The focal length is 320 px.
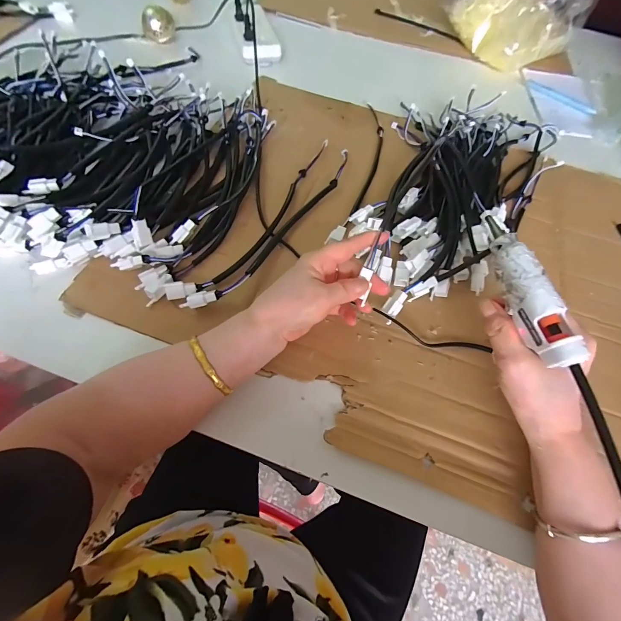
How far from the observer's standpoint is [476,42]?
0.687 metres

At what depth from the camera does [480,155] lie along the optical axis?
481mm

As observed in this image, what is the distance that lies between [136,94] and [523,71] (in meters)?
0.780

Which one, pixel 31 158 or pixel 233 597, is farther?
pixel 31 158

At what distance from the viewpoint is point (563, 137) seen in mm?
579

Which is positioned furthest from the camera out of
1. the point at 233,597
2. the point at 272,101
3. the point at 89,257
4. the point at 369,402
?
the point at 272,101

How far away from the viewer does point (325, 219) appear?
1.413 feet

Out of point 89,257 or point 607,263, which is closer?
point 89,257

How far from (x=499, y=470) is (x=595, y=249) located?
0.357 m

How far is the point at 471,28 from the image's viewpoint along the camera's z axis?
0.683 m

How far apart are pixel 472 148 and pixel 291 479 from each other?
2.521 feet

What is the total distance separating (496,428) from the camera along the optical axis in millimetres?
300

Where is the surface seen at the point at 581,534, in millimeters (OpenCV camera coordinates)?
(199, 165, 234)

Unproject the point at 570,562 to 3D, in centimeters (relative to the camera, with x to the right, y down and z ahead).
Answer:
(19.6, 18.9, 24.0)

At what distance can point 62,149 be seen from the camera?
0.449 m

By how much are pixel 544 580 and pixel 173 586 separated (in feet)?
0.902

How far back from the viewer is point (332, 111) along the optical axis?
0.553 metres

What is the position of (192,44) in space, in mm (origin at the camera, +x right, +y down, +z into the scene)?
(-238, -540, 643)

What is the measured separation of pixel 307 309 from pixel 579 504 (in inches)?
9.82

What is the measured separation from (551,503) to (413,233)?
29.6 cm

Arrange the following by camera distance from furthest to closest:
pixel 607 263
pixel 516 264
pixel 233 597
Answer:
pixel 607 263, pixel 516 264, pixel 233 597

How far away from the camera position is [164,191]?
0.421 meters

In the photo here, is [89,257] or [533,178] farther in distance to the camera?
[533,178]
